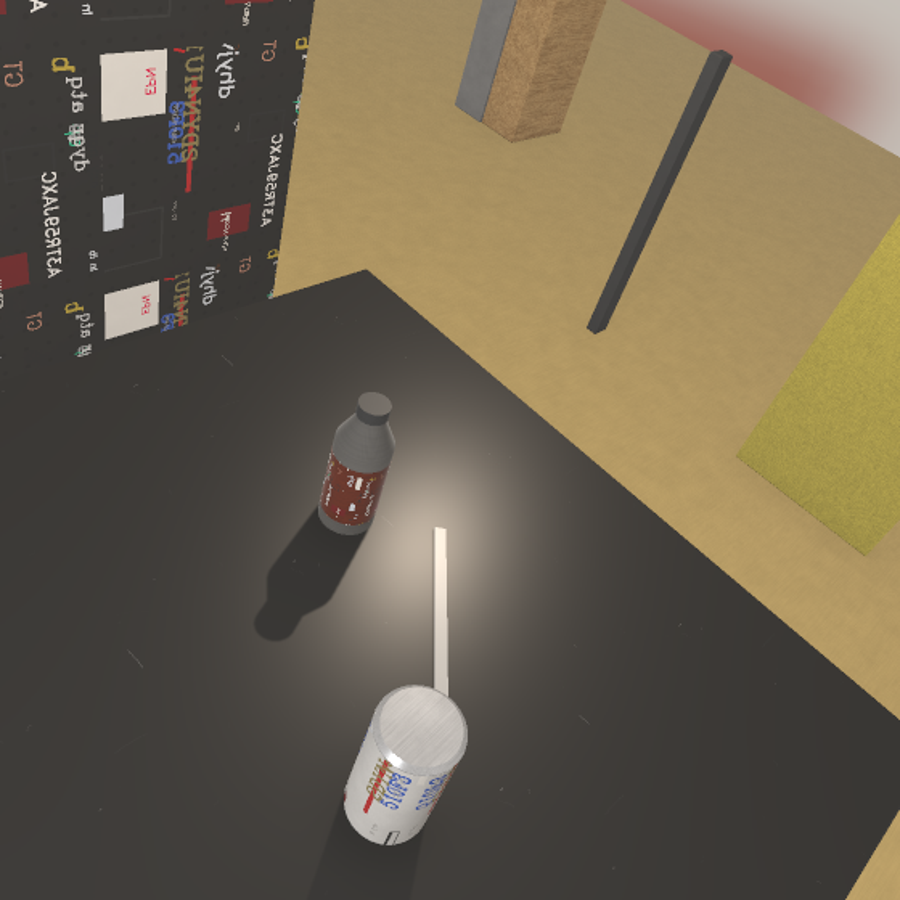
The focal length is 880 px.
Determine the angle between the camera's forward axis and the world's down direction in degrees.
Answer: 48
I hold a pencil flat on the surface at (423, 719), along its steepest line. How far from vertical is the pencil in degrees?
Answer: 90
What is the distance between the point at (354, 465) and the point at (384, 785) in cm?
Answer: 29.0
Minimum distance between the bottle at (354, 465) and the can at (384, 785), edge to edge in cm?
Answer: 22.9
